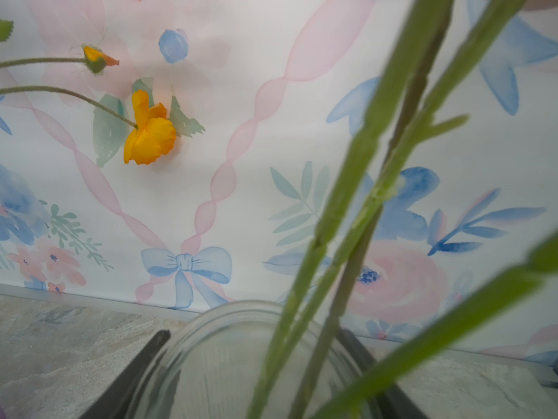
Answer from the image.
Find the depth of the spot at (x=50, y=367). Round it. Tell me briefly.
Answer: About 27 centimetres from the camera.
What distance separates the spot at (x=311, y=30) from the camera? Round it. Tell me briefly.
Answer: Looks like 21 centimetres.
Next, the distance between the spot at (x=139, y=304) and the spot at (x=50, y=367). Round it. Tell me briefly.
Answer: Looks like 12 centimetres.
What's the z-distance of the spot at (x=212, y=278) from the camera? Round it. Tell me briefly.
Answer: Somewhere near 34 centimetres.
